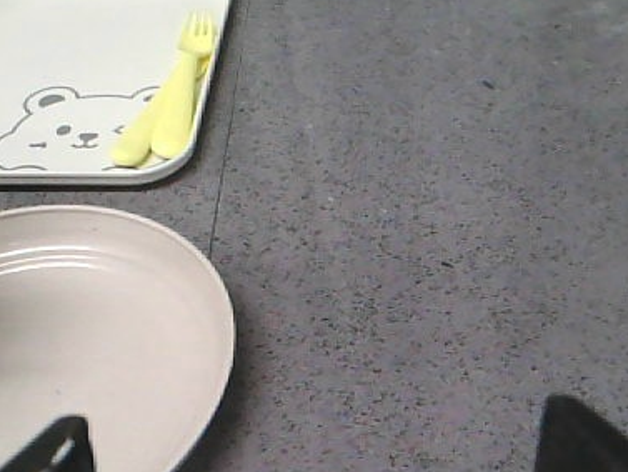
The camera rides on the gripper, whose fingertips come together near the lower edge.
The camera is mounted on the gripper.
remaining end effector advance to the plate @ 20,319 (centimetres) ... 26.0
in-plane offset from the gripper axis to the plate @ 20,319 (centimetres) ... 14.4 to the left / 10.3 down
